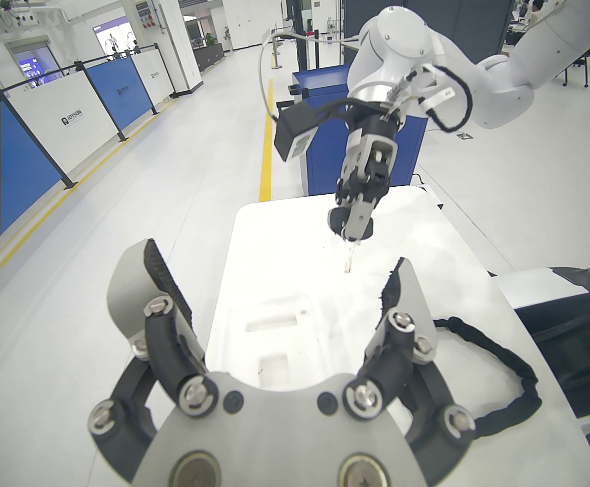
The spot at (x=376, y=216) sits 63 centimetres from the camera.
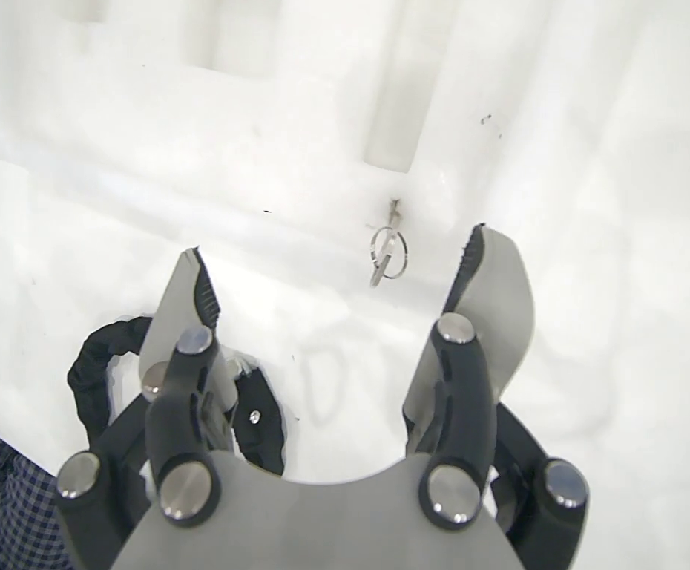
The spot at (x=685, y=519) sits 20 centimetres from the camera.
